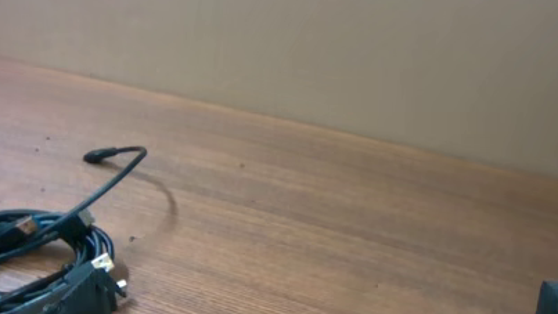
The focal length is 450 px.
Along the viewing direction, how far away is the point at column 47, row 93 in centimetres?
The depth is 67.9 cm.
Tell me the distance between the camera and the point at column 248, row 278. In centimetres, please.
The camera is 37.0 cm from the point at column 248, row 278.
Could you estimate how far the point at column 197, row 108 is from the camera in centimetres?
About 67.2 cm from the camera.
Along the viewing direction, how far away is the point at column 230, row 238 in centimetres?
I'd estimate 41.4 cm.
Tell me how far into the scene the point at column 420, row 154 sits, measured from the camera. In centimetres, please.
The depth is 59.6 cm.
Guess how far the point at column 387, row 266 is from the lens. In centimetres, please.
Close to 39.2 cm.
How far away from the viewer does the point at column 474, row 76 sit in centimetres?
That's 55.2 cm.
